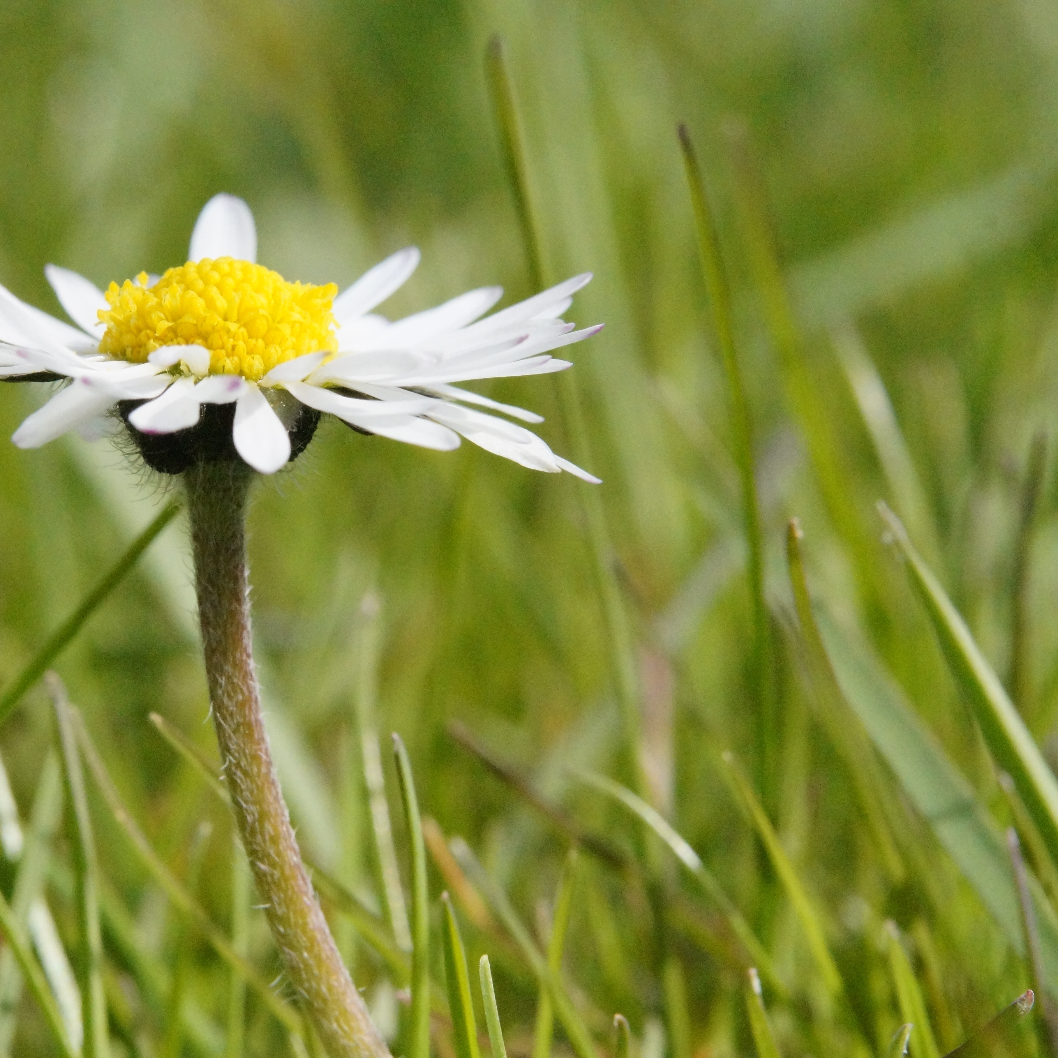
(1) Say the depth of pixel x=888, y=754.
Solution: around 7.2 cm
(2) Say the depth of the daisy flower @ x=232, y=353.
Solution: around 6.5 cm
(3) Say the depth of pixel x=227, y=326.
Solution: around 6.6 cm
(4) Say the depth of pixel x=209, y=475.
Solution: around 6.3 cm
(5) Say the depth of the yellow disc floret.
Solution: around 6.7 cm
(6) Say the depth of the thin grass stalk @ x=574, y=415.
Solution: around 8.5 cm
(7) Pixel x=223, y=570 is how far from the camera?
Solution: around 6.2 cm
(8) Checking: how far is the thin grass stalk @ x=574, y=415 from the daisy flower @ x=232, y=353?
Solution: around 2.4 cm
